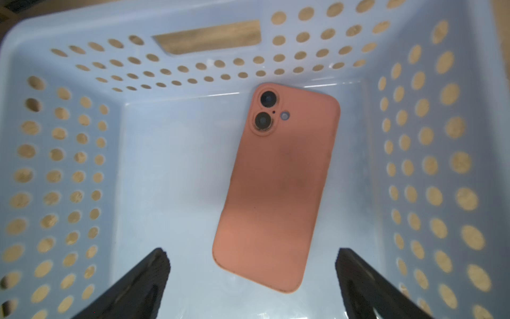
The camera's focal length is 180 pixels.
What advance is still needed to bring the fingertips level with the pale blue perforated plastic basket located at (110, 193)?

about 7.4 centimetres

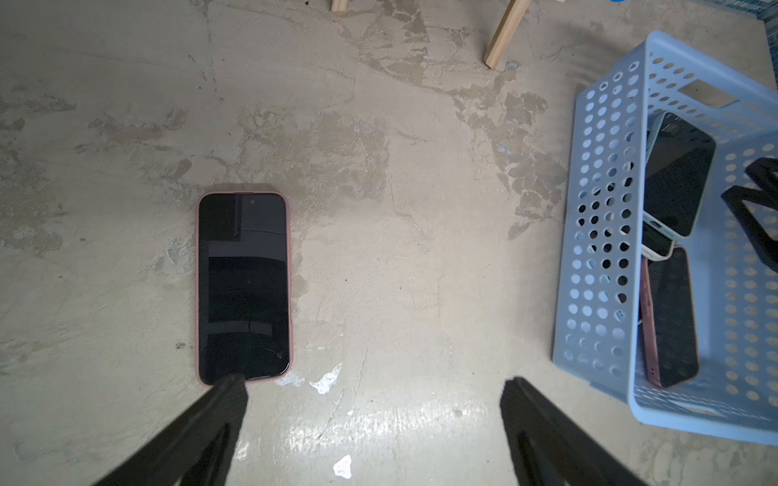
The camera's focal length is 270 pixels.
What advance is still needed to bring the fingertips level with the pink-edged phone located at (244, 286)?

about 12.1 centimetres

